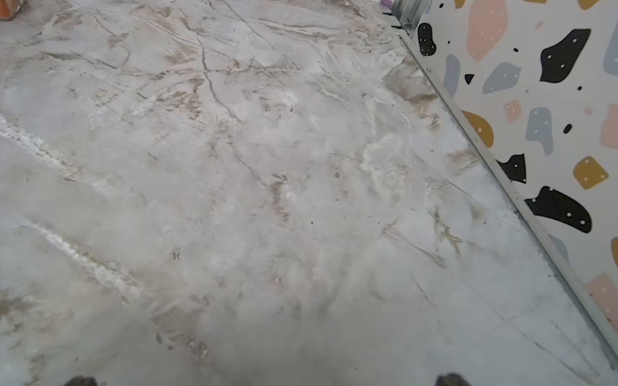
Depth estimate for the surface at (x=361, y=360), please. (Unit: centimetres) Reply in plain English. The estimated depth of the surface at (x=361, y=360) from the camera is 16.6 cm.
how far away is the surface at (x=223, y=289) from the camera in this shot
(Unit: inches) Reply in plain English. The surface at (x=223, y=289) appears at a camera distance of 6.6 in.
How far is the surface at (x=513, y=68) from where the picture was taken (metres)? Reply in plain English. The surface at (x=513, y=68) appears at a camera distance of 0.351 m.
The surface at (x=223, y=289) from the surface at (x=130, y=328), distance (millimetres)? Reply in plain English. Measured in 3D, the distance from the surface at (x=223, y=289) to the surface at (x=130, y=328) is 44 mm.
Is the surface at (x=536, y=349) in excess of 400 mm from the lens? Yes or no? no
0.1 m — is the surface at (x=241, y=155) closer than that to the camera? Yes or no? no
